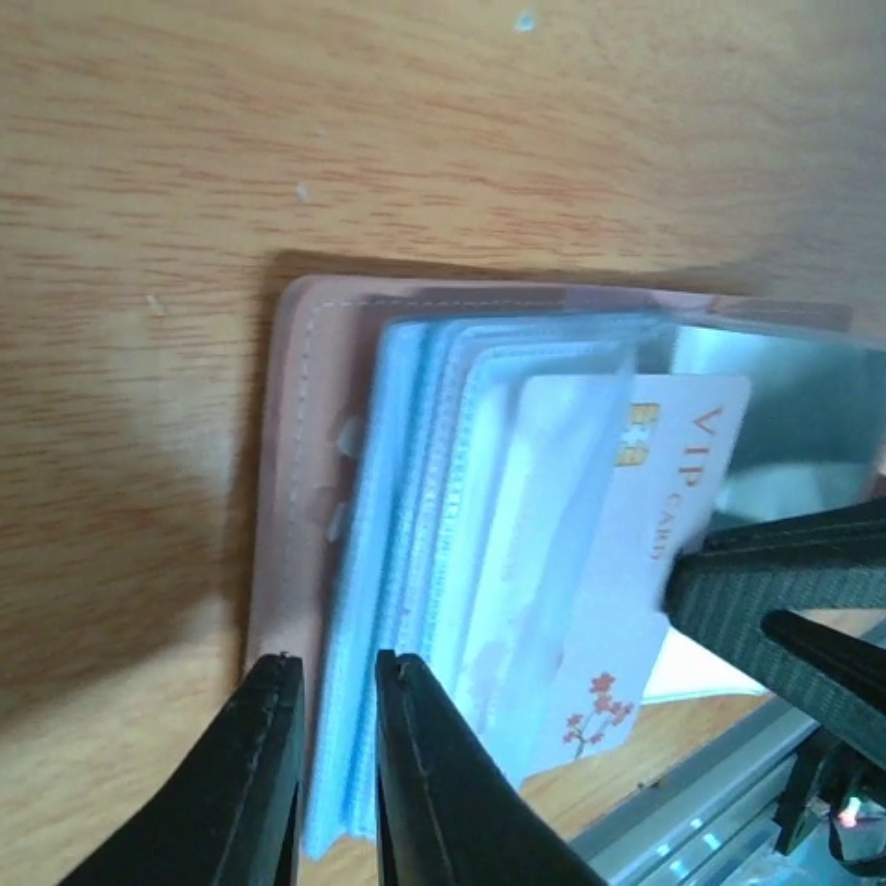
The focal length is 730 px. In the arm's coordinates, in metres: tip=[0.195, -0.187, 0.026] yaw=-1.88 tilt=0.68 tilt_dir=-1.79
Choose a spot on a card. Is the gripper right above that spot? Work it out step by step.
Card: at (683, 416)
Where the gripper would land: (265, 624)
Offset right in the picture ≈ 0.074 m
Offset up in the picture ≈ 0.022 m
Picture right, in the arm's axes = (cos(yaw), sin(yaw)) = (cos(-1.88), sin(-1.88)) = (-0.304, -0.953)
Picture up, in the arm's axes = (-sin(yaw), cos(yaw)) = (0.953, -0.304)
Move = offset right × picture right + offset up × picture up = 0.074 × (-0.304, -0.953) + 0.022 × (0.953, -0.304) = (-0.002, -0.077) m
Goal = tip + move = (0.195, -0.187) + (-0.002, -0.077) = (0.193, -0.264) m
Length of the move = √((-0.002)² + (-0.077)²) = 0.077 m
Lined up (within 0.02 m)? 0.077 ≥ 0.02, so no
